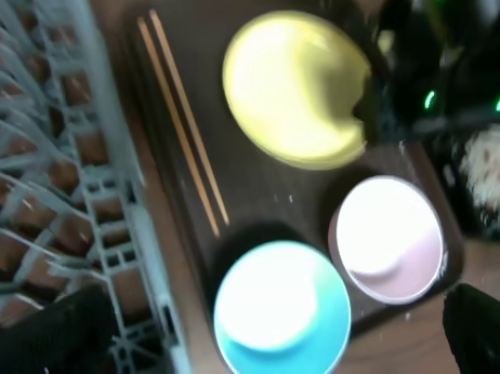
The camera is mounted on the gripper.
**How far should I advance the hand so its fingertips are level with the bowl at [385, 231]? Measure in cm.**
Approx. 25.0 centimeters.

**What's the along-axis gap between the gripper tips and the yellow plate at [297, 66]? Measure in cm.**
Approx. 36.0 centimeters.

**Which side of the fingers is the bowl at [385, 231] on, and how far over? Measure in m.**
0.122 meters to the right.

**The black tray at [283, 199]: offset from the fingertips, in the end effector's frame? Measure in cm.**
0.9 centimeters to the right, 10.8 centimeters down, 25.0 centimeters forward.

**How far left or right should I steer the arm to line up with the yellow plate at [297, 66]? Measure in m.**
0.026 meters to the right.

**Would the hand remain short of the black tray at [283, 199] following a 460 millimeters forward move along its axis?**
Nope.

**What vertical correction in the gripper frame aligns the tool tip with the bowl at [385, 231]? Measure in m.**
0.148 meters down.

